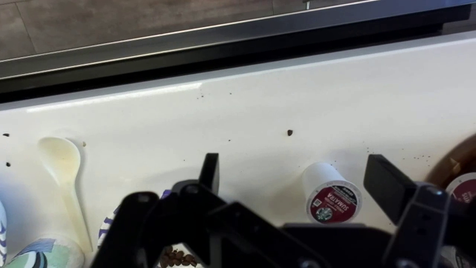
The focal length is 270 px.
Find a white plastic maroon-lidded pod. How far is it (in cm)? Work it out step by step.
Location: (333, 194)
Opposite edges: (305, 195), (358, 189)
Size in the image = √((358 - 305)² + (195 - 189)²) = 53 px
True size ≈ 4.4 cm
Depth = focal length × true size / size in the image = 270 × 4.4 / 53 = 22.4 cm
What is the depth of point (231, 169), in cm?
27.2
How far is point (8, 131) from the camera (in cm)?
25.3
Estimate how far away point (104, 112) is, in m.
0.248
